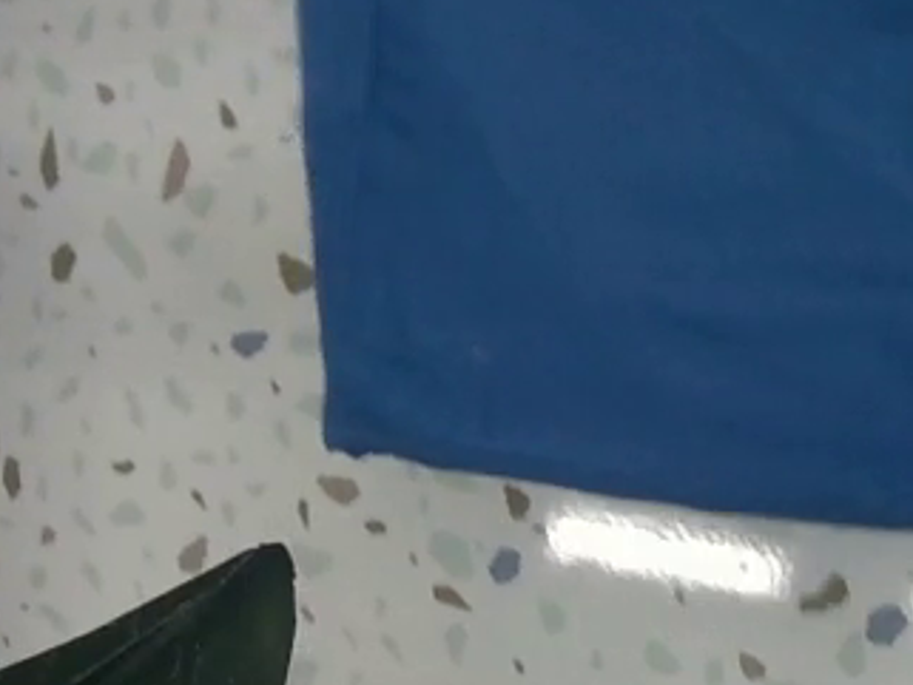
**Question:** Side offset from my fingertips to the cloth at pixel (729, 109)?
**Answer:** 1.3 inches right

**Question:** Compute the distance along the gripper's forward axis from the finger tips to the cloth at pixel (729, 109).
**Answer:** 8.0 inches

